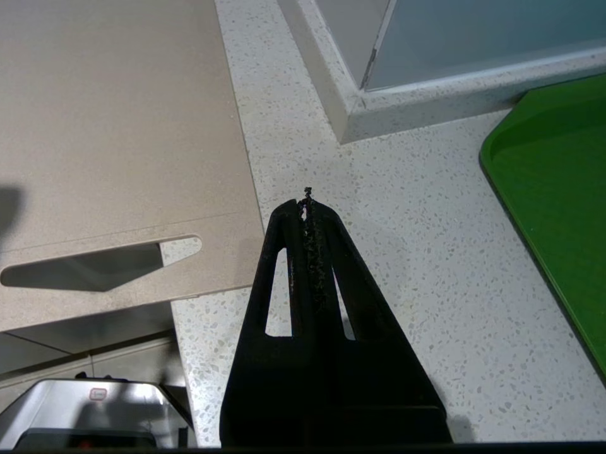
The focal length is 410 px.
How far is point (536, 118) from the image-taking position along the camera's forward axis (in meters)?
0.365

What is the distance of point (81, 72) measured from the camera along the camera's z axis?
347 mm

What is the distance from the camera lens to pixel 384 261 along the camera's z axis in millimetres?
308

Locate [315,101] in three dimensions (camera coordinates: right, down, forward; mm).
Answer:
(10, -110, 358)

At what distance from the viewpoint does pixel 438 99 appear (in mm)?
345

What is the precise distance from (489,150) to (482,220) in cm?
6.3

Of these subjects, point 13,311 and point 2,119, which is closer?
point 13,311

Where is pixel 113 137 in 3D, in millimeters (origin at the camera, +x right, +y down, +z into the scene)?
(-161, -76, 325)

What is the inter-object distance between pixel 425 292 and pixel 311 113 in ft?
0.574

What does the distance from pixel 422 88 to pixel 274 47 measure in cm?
14.1

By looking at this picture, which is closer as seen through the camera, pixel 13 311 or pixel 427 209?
pixel 13 311

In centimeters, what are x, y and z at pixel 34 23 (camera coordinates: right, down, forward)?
(-26.0, -19.7, 36.2)

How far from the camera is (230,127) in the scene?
1.111 feet

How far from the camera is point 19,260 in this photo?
0.281 metres

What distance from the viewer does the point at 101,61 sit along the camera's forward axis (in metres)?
0.352

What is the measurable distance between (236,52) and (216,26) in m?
0.036

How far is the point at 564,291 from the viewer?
30.4 cm

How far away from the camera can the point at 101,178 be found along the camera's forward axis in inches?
12.24

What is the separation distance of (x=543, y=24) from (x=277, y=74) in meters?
0.214

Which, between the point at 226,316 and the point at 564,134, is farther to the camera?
the point at 564,134

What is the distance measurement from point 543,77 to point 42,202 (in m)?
0.435
